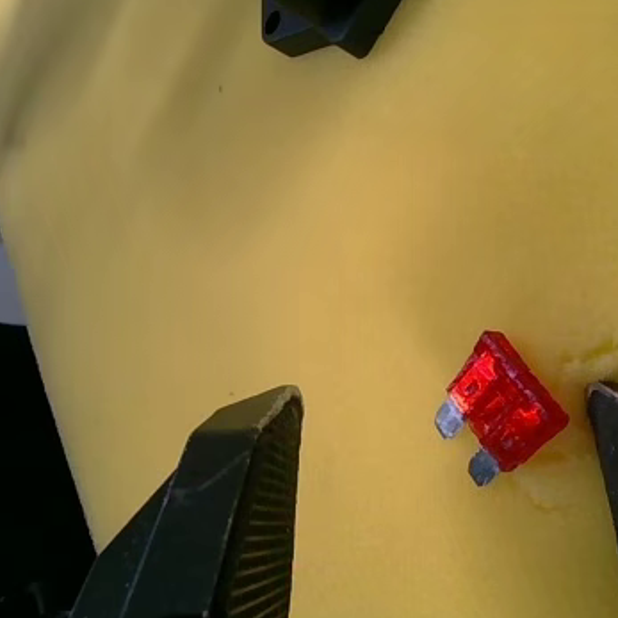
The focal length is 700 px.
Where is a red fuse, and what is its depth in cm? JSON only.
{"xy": [504, 401], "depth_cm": 10.1}
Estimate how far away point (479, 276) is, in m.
0.120
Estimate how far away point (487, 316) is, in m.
0.117
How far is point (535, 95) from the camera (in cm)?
11.6
